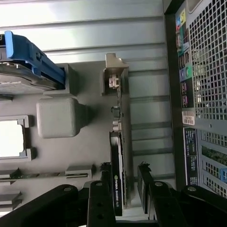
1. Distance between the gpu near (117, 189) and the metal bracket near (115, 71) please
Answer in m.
Approximately 0.12 m
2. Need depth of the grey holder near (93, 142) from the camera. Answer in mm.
Approximately 274 mm
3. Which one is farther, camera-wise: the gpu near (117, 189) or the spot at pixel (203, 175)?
The spot at pixel (203, 175)
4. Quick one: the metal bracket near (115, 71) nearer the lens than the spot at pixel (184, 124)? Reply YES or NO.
YES
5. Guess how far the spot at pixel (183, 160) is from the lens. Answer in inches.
Approximately 10 in
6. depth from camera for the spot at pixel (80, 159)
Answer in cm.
Approximately 27 cm
